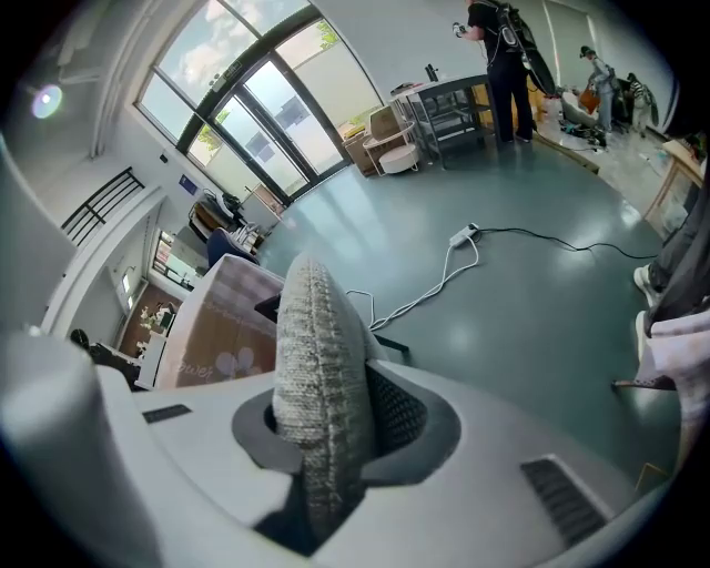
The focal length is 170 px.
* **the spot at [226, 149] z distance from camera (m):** 2.2
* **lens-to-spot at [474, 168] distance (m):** 1.1
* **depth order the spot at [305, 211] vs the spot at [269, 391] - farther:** spot at [305, 211]
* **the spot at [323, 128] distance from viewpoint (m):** 2.2
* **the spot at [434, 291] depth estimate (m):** 0.8
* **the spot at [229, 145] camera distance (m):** 2.2
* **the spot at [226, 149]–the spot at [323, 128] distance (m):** 2.0
